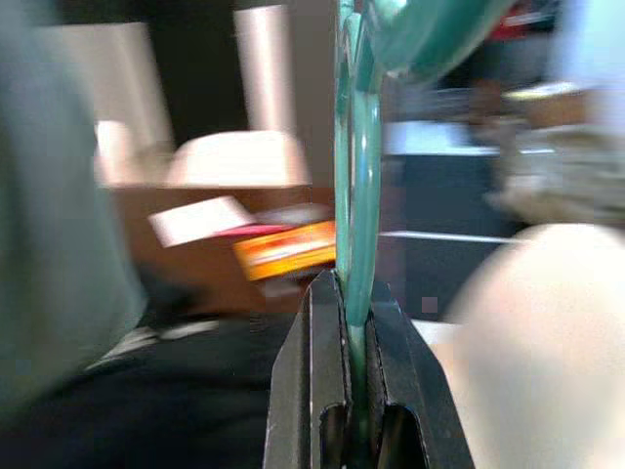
Input: Is the spot at (544, 234) less than 10 in away from where the picture was taken?
Output: no
Input: Is the spot at (255, 266) less than 10 in away from where the picture was taken?
Output: no
Input: Is the spot at (283, 356) less than 4 in away from where the picture was taken?
Output: yes
Input: Is the spot at (351, 445) less than 1.4 in away from where the picture was taken?
Output: no
Input: Is the spot at (390, 74) less than 2 in away from where the picture was taken?
Output: no
Input: Is the spot at (320, 405) less than 5.9 in away from where the picture was taken?
Output: yes
Input: How far is it from the spot at (390, 74) over to the spot at (289, 352) in inches?
Output: about 2.1 in
Input: I want to know how far the spot at (289, 352) is from the camera. (in inches)
Output: about 3.0 in
